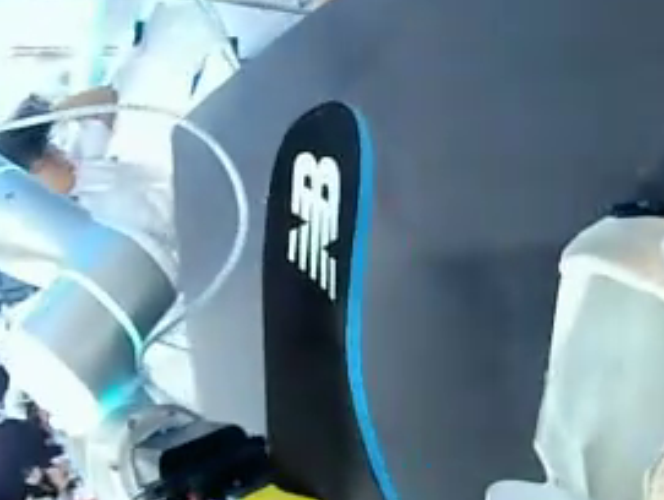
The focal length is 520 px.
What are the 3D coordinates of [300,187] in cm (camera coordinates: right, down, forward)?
(-1.3, -2.5, 20.9)

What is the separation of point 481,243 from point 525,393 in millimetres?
126

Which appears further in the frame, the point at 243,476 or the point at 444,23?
the point at 444,23

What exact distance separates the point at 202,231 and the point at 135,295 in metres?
0.48

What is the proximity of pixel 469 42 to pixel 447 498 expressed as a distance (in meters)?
0.42

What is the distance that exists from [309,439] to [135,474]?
18.9 centimetres

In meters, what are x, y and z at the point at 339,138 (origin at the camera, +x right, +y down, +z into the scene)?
(0.002, -0.042, 0.193)

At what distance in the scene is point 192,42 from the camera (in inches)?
116.11

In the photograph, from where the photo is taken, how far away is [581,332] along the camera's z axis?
26.0 centimetres

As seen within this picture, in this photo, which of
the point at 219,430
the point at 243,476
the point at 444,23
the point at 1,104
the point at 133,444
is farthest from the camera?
the point at 1,104

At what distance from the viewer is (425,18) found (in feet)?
1.46

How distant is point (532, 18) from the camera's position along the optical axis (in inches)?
13.90

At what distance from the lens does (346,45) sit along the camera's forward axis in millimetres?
541

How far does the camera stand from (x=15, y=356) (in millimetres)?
372

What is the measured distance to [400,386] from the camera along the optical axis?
1.635ft

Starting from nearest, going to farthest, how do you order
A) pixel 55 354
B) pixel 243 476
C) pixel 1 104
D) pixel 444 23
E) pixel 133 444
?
pixel 243 476, pixel 133 444, pixel 55 354, pixel 444 23, pixel 1 104

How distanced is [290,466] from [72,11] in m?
4.35

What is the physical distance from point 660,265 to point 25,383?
462mm

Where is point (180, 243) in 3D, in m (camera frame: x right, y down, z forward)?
(-0.302, -0.018, 1.004)

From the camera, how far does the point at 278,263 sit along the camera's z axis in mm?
216

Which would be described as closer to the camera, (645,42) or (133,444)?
(645,42)

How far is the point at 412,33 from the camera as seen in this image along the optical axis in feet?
1.51

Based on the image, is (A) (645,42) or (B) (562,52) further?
(B) (562,52)
